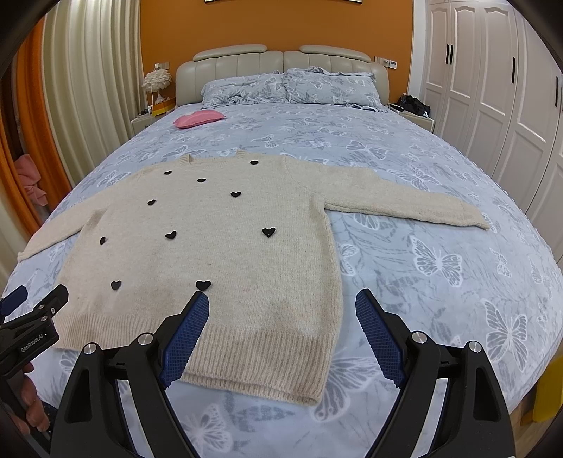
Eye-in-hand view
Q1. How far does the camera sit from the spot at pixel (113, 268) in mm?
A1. 273mm

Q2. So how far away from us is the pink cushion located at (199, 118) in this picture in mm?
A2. 874mm

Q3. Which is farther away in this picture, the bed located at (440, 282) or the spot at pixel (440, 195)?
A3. The spot at pixel (440, 195)

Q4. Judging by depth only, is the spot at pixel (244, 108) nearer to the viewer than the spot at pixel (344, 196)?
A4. No

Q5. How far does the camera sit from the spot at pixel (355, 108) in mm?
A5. 1204mm

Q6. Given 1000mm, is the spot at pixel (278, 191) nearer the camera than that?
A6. Yes

